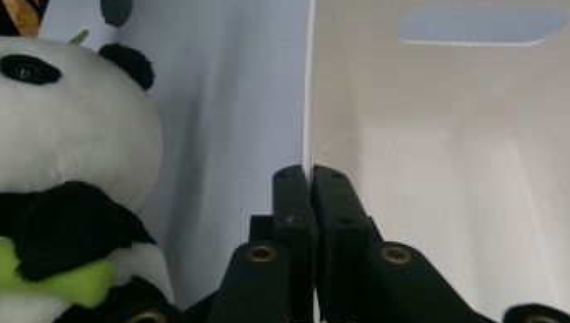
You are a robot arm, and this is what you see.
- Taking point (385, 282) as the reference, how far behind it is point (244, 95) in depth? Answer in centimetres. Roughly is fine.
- Around 22 centimetres
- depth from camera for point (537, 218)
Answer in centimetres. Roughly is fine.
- Around 24 centimetres
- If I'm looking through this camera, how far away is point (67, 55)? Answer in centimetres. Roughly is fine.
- Around 19 centimetres
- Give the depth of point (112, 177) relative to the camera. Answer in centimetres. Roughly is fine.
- Around 18 centimetres
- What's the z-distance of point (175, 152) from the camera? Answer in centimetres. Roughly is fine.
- Around 26 centimetres
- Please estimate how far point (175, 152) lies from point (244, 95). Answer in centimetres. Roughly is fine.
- Around 7 centimetres
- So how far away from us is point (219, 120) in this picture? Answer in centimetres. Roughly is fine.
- Around 27 centimetres
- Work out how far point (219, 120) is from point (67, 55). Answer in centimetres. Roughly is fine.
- Around 11 centimetres
